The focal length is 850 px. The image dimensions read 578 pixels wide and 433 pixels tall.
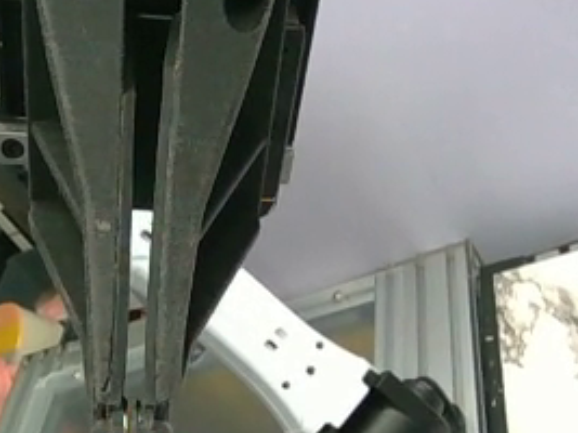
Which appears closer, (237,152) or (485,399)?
(237,152)

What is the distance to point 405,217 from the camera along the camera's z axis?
0.829 metres

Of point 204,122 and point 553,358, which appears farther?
point 553,358

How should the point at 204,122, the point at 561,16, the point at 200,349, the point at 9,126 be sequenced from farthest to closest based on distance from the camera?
1. the point at 200,349
2. the point at 561,16
3. the point at 9,126
4. the point at 204,122

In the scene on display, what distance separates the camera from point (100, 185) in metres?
0.152

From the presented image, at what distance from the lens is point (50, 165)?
0.601ft

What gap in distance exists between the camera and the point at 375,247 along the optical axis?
2.815ft

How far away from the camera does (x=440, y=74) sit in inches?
28.59

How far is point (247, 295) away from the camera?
545mm

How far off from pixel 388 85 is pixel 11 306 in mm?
1918

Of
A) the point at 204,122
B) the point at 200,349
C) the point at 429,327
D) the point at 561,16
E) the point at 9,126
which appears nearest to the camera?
the point at 204,122

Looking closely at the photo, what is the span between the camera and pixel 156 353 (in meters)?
0.149

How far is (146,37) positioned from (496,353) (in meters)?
0.604

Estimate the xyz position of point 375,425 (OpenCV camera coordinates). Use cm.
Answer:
(5.4, 13.2, 53.7)

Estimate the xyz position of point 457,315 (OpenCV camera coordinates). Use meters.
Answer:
(0.148, 0.089, 0.778)

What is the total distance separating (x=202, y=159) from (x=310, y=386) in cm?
39.9

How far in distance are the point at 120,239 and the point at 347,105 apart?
614mm

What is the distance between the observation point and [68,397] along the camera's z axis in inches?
38.33

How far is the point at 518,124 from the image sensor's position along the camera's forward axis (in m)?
0.749

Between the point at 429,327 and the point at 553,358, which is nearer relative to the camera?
the point at 553,358

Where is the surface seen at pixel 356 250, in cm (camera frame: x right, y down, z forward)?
(6.4, 3.5, 86.2)

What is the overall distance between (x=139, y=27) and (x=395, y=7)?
54.4cm

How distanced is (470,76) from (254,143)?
0.579m
